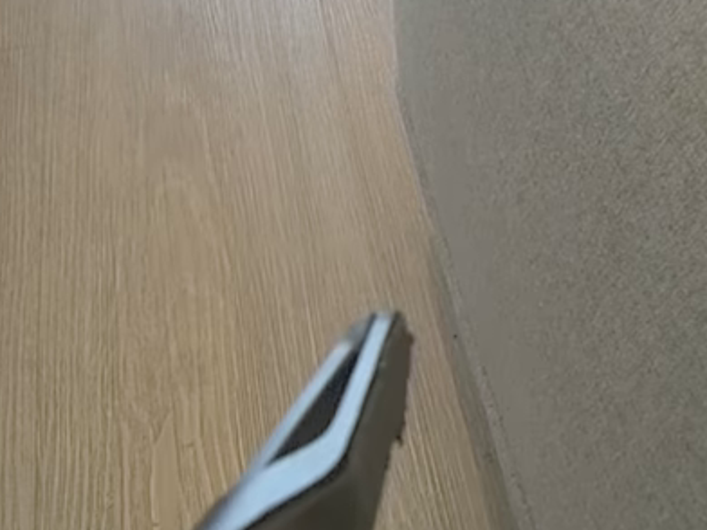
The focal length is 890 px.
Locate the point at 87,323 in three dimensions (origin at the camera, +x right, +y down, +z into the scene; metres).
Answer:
(-0.136, 0.030, 0.529)

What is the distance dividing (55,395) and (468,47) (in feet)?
1.019

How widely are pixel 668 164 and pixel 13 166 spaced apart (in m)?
0.495

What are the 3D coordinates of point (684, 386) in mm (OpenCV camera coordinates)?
(66, 26, 176)

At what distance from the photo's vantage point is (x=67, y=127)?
61.2 centimetres

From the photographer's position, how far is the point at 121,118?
0.617 metres

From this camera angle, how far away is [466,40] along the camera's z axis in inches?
11.59

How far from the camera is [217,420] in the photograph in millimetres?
490

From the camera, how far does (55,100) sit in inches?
24.65

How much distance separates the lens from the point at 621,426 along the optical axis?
20.6 centimetres

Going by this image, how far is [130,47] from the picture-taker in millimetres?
655

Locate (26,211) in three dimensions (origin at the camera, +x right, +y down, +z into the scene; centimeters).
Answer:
(-18.2, -3.2, 57.4)

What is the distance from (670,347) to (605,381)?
35 mm

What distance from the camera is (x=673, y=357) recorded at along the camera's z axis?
0.178 m

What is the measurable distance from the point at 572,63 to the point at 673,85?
44 mm

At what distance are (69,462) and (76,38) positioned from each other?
31.2 cm

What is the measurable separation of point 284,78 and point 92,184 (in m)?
0.140

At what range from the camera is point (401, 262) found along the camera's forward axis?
0.541 m
